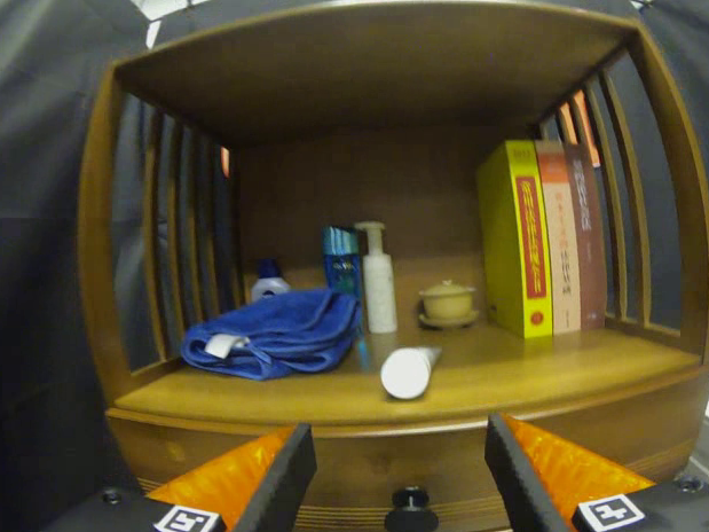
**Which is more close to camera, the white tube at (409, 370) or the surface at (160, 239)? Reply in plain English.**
Of the white tube at (409, 370) and the surface at (160, 239), nearest the camera position is the white tube at (409, 370).

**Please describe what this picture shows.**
A gripper faces a wooden shelf with slatted sides that holds a folded blue cloth, several toiletry containers, a lidded yellow cup and a row of thick books.

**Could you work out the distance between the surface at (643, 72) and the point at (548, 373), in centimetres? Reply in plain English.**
The straight-line distance between the surface at (643, 72) and the point at (548, 373) is 36.6 centimeters.

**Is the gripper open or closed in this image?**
The gripper is open.

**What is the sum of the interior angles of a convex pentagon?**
The interior angles of a convex pentagon sum to 540 degrees.

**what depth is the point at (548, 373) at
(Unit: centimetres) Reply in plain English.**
The point at (548, 373) lies at roughly 28.4 centimeters from the camera.

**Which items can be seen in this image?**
A blue cloth, a white pump bottle, a blue bottle, a white bottle with a blue cap, a white tube, a lidded yellow cup, three books, a wooden shelf and gripper fingers are visible.

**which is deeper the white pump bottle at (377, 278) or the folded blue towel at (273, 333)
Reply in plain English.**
Of the white pump bottle at (377, 278) and the folded blue towel at (273, 333), the one with the larger depth is the white pump bottle.

